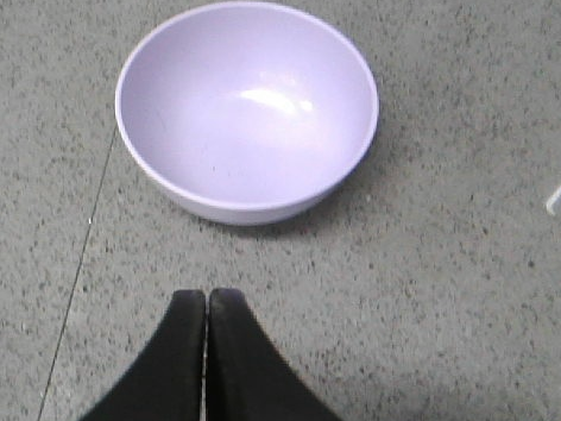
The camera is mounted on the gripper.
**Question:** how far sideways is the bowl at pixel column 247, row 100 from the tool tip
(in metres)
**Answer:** Right by 0.025 metres

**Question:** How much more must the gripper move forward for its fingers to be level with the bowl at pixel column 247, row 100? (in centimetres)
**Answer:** 24.4 centimetres

